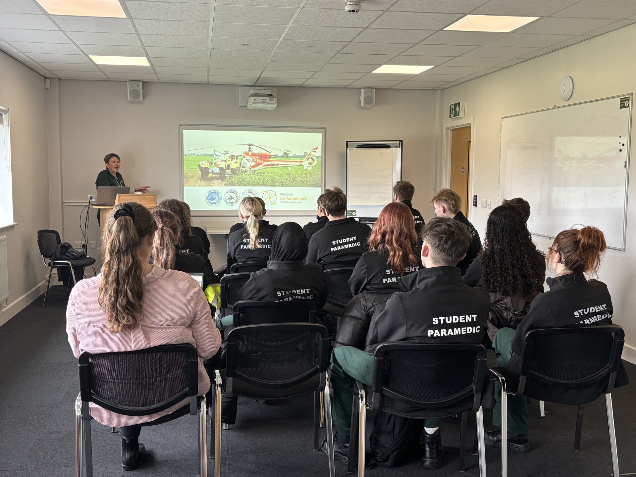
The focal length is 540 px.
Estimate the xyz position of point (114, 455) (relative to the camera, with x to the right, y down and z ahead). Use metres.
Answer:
(-1.03, 1.10, 2.72)

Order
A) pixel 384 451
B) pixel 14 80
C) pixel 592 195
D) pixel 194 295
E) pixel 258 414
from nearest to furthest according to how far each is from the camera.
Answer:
1. pixel 194 295
2. pixel 384 451
3. pixel 258 414
4. pixel 592 195
5. pixel 14 80

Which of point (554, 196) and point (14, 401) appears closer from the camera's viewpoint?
point (14, 401)

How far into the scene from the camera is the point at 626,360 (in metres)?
4.40

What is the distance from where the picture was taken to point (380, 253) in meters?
2.90

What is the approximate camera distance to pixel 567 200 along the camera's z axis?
203 inches

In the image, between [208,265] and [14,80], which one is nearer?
[208,265]

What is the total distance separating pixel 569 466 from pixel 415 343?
1.32m

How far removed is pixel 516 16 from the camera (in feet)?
13.7

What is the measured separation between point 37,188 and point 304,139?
3.64m

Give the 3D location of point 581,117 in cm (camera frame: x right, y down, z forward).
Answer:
(242, -111, 492)

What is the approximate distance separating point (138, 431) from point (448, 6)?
348cm

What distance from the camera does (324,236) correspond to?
3855 mm

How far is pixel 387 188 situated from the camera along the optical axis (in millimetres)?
7961

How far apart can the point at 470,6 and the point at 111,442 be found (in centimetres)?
374

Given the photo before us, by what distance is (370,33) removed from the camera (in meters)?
4.74

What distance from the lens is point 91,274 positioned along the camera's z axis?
7531 millimetres

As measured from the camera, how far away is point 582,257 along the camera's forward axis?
2.38 metres

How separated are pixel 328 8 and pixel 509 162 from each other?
315 cm

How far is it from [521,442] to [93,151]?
6.60m

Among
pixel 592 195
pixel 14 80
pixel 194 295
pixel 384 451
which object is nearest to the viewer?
pixel 194 295

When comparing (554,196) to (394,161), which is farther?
(394,161)

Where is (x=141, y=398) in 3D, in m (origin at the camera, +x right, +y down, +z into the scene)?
(-0.67, 0.61, 2.03)
